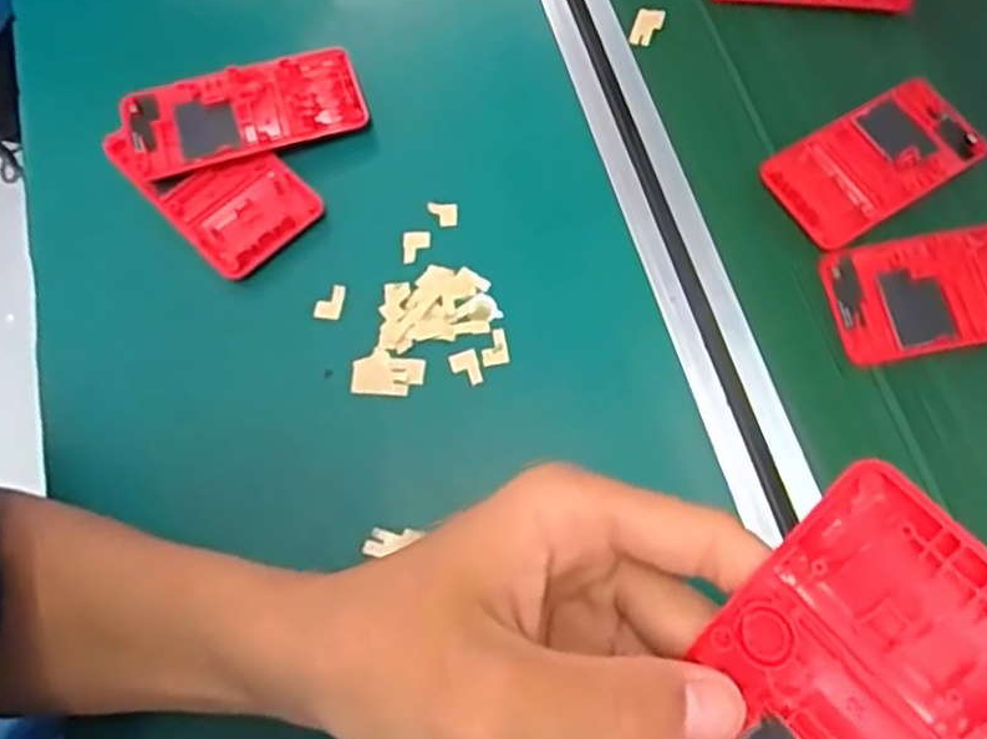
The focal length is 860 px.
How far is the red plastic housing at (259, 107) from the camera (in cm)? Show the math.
Edge pixels: (127, 142), (359, 84)
Physical size ≈ 12.9 cm
Size in pixels = √((359 − 127)² + (142 − 84)²) = 239 px
Distance = focal length × physical size ÷ size in pixels = 860 × 12.9 ÷ 239 = 46.4 cm
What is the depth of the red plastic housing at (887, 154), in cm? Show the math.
Edge pixels: (788, 213), (955, 108)
Physical size ≈ 10.7 cm
Size in pixels = √((955 − 788)² + (213 − 108)²) = 197 px
Distance = focal length × physical size ÷ size in pixels = 860 × 10.7 ÷ 197 = 46.7 cm
